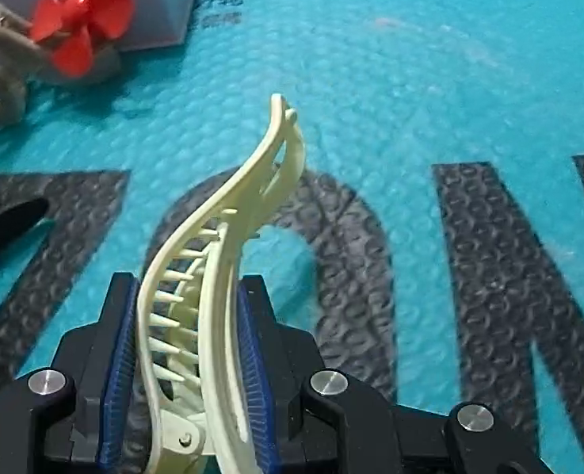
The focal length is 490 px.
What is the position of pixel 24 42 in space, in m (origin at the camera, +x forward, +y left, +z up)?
(0.176, 0.114, 0.083)

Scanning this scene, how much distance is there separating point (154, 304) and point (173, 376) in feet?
0.062

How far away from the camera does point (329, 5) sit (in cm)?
22.6

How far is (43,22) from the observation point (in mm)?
179

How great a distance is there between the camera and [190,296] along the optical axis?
11.1cm

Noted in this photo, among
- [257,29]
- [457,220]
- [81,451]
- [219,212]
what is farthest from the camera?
[257,29]

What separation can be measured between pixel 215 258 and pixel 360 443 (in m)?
0.057

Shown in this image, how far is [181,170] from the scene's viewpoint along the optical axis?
17.9cm

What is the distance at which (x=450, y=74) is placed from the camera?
0.645 ft

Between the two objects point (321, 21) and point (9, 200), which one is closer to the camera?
point (9, 200)

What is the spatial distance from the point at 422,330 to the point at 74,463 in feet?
0.351

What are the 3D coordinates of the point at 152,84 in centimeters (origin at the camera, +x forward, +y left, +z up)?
(20.5, 6.2, 6.8)

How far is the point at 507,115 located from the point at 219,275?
0.139 m

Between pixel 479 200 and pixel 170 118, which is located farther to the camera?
pixel 170 118

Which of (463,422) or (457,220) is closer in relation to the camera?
(463,422)

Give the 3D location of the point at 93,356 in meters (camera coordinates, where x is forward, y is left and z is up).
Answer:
(0.084, 0.036, -0.023)

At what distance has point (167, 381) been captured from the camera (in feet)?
0.336

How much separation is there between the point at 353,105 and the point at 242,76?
0.051m

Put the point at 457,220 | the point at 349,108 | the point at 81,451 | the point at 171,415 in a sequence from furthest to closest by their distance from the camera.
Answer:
the point at 349,108
the point at 457,220
the point at 171,415
the point at 81,451

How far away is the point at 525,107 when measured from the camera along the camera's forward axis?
0.184 meters

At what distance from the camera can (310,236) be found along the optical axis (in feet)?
0.534

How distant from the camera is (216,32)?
221mm
